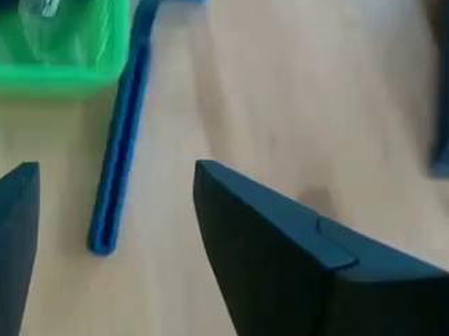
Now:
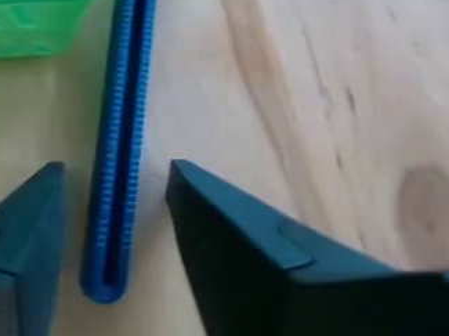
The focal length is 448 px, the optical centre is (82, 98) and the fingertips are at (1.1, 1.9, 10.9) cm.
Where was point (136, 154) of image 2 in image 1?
[128, 163]
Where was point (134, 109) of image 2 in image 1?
[130, 136]
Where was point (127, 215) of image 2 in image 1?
[120, 199]
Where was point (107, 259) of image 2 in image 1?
[104, 227]
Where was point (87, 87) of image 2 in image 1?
[101, 119]
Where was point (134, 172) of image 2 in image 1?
[126, 174]
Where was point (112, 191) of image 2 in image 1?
[111, 184]
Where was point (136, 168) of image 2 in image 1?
[127, 171]
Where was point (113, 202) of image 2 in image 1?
[111, 191]
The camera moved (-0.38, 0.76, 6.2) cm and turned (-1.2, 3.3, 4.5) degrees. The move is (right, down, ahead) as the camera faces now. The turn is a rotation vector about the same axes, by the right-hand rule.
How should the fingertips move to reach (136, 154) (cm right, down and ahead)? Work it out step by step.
Same point in image 1: (128, 163)
Lens distortion: small
Corrected for the turn = (128, 163) rotated by (1.2, -3.3, -4.5) degrees = (107, 150)
Shift in x = 107 - 136 = -29 px
Pixels from centre = 107 - 82 = 25 px
Depth = (focal length * move right - pixels from centre * move ahead) / shift = (448 * (-0.38) - 25 * 6.2) / (-29) = (-170.24 - 155) / (-29) = -325.24 / (-29) = 11.2 cm
Right of the camera = (x - centre x) * depth / focal length = (136 - 82) * 11.2 / 448 = 1.3 cm
Down from the camera = (y - centre y) * depth / focal length = (154 - 98) * 11.2 / 448 = 1.4 cm
From the fingertips = (right, down, depth) - fingertips = (1.3, 1.4, 11.2) - (1.1, 1.9, 10.9) = (0.2, -0.5, 0.3) cm
Between the fingers? yes
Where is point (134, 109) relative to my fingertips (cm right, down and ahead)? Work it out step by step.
Same point in image 1: (130, 136)
Lens distortion: small
Corrected for the turn = (130, 136) rotated by (1.2, -3.3, -4.5) degrees = (106, 124)
Shift in x = 106 - 134 = -28 px
Pixels from centre = 106 - 82 = 24 px
Depth = (focal length * move right - pixels from centre * move ahead) / shift = (448 * (-0.38) - 24 * 6.2) / (-28) = (-170.24 - 148.8) / (-28) = -319.04 / (-28) = 11.4 cm
Right of the camera = (x - centre x) * depth / focal length = (134 - 82) * 11.4 / 448 = 1.3 cm
Down from the camera = (y - centre y) * depth / focal length = (109 - 98) * 11.4 / 448 = 0.3 cm
From the fingertips = (right, down, depth) - fingertips = (1.3, 0.3, 11.4) - (1.1, 1.9, 10.9) = (0.2, -1.6, 0.5) cm
Between the fingers? maybe
